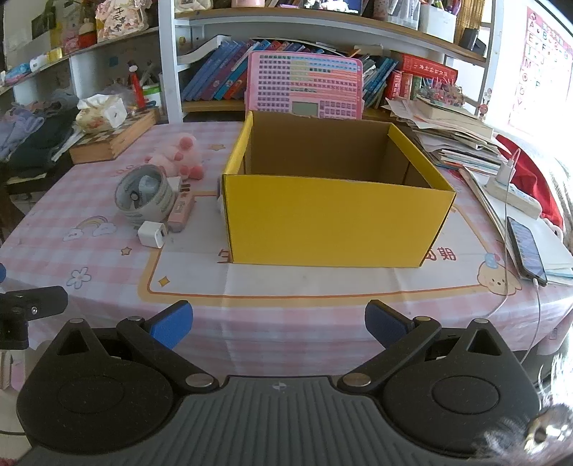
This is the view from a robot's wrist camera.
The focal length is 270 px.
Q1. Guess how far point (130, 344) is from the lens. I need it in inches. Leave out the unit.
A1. 2.7

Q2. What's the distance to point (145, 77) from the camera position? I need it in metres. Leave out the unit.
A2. 0.678

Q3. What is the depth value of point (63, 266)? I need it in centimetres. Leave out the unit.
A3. 28.8

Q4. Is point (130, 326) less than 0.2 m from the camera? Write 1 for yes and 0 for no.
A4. 1

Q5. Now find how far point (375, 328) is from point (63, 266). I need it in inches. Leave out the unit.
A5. 15.3

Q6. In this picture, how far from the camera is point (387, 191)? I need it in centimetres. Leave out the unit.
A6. 23.6

